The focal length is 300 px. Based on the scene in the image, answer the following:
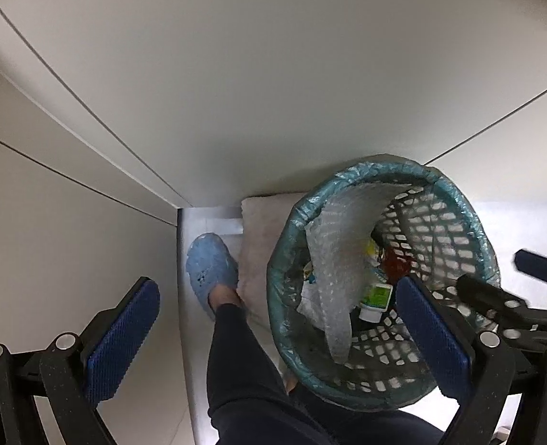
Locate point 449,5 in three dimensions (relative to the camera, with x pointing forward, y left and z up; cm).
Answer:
(10.4, -9.4, 11.3)

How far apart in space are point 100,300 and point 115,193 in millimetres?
153

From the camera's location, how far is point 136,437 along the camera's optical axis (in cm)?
34.8

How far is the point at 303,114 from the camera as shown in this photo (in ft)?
0.83

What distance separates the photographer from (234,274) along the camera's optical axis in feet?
2.31

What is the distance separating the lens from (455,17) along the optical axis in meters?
0.11

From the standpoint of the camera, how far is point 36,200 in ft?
0.68

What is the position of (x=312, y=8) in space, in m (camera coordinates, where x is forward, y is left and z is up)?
(0.124, -0.020, 0.110)

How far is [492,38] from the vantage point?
119 mm

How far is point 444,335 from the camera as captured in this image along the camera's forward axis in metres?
0.07

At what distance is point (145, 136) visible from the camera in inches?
11.45

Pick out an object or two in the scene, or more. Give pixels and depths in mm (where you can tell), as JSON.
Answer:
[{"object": "blue shoe", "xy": [212, 268], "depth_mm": 702}, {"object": "green-labelled carton", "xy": [376, 297]}, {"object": "red net", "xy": [397, 266]}]

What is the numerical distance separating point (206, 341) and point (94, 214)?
496 mm

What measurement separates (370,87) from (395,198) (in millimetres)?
199

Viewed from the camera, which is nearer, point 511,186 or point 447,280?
point 447,280

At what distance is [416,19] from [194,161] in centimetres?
32.3

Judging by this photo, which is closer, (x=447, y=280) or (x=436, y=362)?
(x=436, y=362)

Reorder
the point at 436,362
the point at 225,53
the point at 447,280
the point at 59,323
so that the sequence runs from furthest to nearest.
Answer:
the point at 447,280 > the point at 59,323 > the point at 225,53 > the point at 436,362
